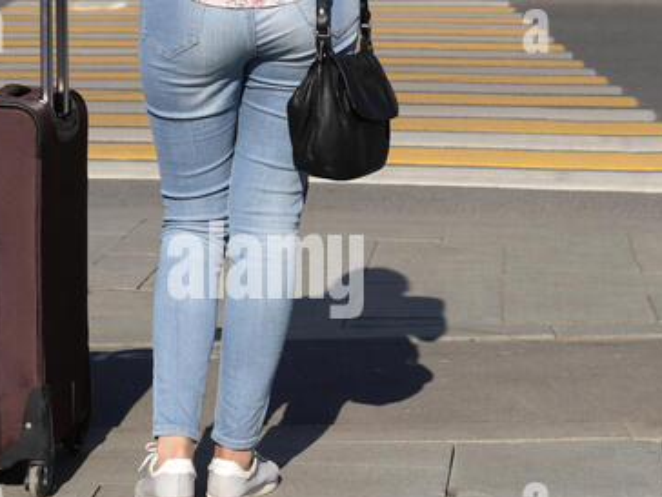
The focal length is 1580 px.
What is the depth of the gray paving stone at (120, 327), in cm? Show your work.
Endpoints: (89, 331), (151, 328)
Physical size ≈ 22.9 cm
Size in pixels = sqrt((151 - 89)^2 + (331 - 328)^2) = 62 px
Depth = focal length * physical size / size in pixels = 1580 * 22.9 / 62 = 583.6 cm
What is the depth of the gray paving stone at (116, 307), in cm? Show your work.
Endpoints: (89, 305), (151, 306)
Physical size ≈ 24.6 cm
Size in pixels = sqrt((151 - 89)^2 + (306 - 305)^2) = 62 px
Depth = focal length * physical size / size in pixels = 1580 * 24.6 / 62 = 626.9 cm
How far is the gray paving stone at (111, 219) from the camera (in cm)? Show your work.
Endpoints: (88, 215), (142, 219)
Physical size ≈ 27.0 cm
Size in pixels = sqrt((142 - 88)^2 + (219 - 215)^2) = 54 px
Depth = focal length * physical size / size in pixels = 1580 * 27.0 / 54 = 790.0 cm
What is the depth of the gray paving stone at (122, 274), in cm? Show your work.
Endpoints: (89, 272), (154, 270)
Physical size ≈ 27.9 cm
Size in pixels = sqrt((154 - 89)^2 + (272 - 270)^2) = 65 px
Depth = focal length * physical size / size in pixels = 1580 * 27.9 / 65 = 678.2 cm
